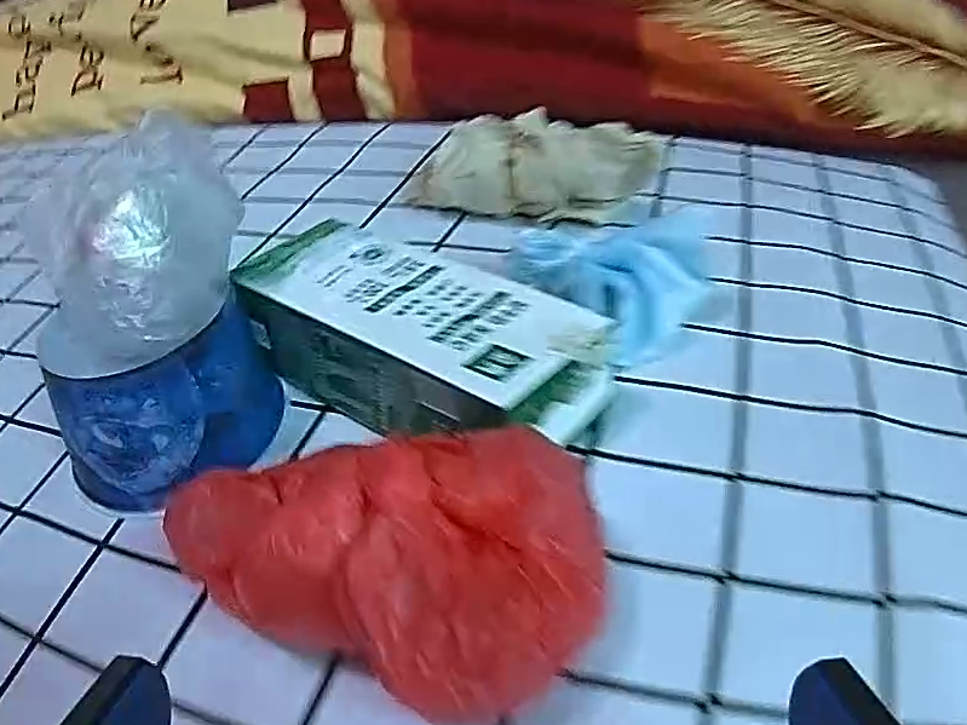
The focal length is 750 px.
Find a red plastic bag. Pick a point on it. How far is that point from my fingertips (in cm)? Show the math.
Where the fingertips would meet: pixel (481, 656), depth ≈ 12.9 cm
Red plastic bag: pixel (445, 563), depth ≈ 15.0 cm
Forward = object depth − fingertip depth = 15.0 − 12.9 = 2.1 cm
Right of the fingertips ≈ -0.7 cm
Down from the fingertips ≈ -1.4 cm
Total distance = √(forward² + right² + down²) = √(2.1² + (-0.7)² + (-1.4)²) = 2.6 cm
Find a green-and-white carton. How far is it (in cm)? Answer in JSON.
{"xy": [406, 339], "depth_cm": 21.4}
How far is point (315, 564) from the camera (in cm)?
15.5
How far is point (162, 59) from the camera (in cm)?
50.6
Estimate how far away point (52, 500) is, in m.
0.23
